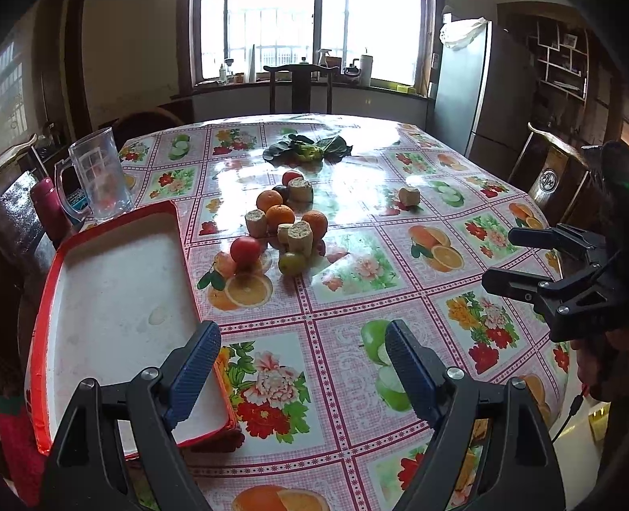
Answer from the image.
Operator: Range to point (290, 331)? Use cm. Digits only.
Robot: 20
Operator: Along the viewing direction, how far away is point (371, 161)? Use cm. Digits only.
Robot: 47
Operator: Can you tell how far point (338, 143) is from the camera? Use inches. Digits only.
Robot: 19
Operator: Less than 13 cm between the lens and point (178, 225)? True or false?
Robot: False
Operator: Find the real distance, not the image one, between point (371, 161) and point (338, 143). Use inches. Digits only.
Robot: 3
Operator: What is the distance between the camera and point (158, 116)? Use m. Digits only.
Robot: 1.24
